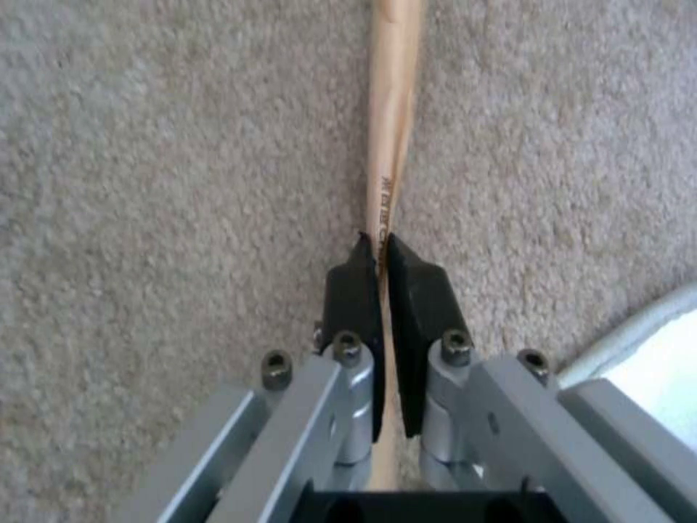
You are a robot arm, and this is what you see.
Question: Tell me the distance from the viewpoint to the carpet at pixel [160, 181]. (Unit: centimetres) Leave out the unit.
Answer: 11.8

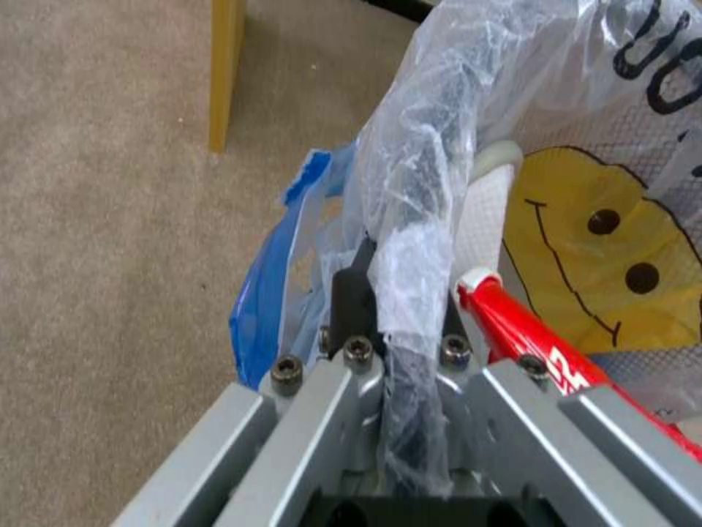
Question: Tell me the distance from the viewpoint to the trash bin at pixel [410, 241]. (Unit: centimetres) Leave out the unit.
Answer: 10.4

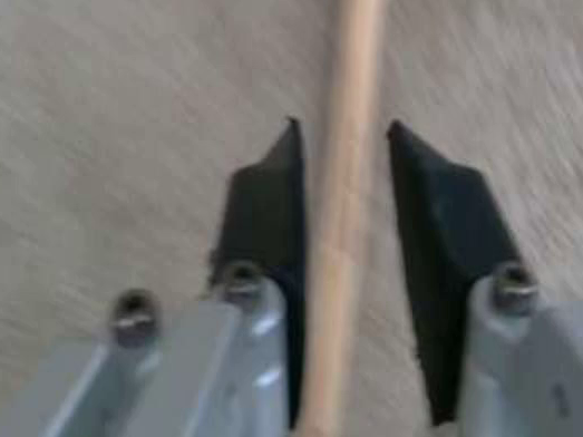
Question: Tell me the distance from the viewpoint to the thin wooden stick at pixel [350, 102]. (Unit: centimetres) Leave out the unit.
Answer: 20.3

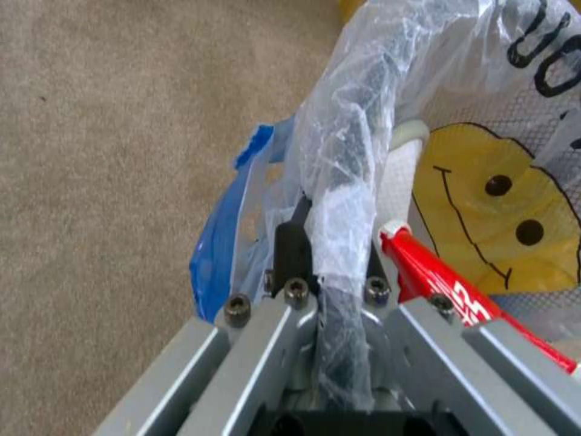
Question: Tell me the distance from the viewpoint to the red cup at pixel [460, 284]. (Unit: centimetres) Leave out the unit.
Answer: 13.5

